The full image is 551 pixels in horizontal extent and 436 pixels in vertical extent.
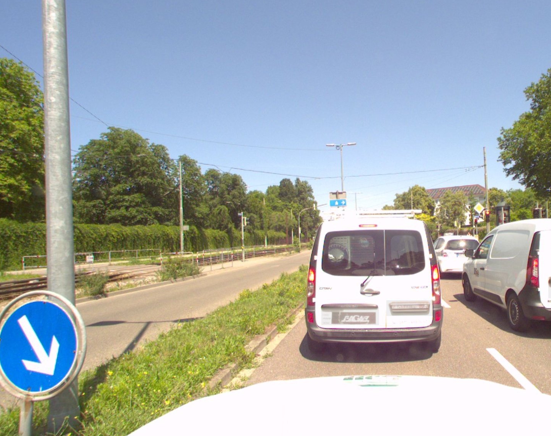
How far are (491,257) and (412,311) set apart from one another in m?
3.17

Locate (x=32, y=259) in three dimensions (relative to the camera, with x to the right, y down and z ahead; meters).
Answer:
(-14.80, 2.75, 28.17)

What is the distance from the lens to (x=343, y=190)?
1120 inches

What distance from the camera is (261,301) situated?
7.95 meters

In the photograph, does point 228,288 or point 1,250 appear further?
point 1,250

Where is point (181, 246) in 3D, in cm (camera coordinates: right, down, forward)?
(-995, 329, 4609)

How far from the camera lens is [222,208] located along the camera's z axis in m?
61.8

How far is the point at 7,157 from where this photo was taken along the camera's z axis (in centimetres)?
2907

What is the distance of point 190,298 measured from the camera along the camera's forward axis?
35.3ft

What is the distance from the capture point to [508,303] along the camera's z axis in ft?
17.5

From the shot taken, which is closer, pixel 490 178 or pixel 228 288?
pixel 228 288

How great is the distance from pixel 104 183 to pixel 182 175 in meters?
11.6

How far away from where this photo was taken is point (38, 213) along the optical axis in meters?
29.7

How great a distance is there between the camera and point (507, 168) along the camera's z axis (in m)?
40.0

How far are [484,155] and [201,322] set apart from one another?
39040mm

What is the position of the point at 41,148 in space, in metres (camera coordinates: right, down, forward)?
(-14.72, -4.38, 29.35)

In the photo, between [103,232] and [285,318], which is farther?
[103,232]

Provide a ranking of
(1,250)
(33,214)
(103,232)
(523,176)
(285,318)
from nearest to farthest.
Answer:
(285,318)
(1,250)
(33,214)
(103,232)
(523,176)

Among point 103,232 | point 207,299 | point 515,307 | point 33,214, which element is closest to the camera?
point 515,307

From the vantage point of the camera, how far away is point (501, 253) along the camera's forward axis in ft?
18.8

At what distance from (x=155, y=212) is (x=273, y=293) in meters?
39.8

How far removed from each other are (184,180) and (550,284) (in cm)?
4442

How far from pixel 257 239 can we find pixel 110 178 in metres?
33.0
